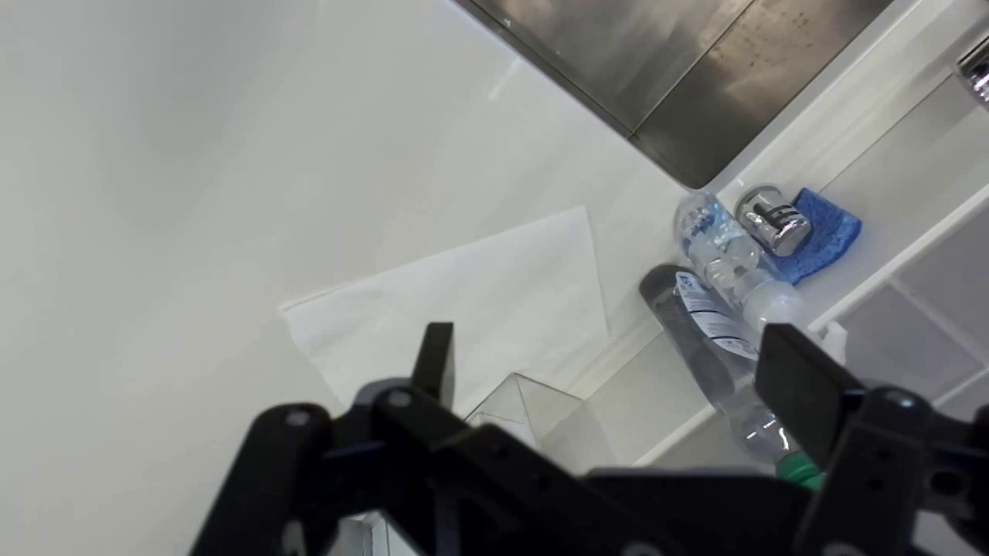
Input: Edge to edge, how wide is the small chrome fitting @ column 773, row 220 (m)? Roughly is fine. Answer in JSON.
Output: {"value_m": 0.04}
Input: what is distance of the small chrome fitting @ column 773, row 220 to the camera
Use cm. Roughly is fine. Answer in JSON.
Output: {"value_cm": 50}
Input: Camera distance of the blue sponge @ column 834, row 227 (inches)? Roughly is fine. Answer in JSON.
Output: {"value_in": 19}
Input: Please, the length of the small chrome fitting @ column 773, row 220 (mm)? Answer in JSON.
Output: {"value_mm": 66}
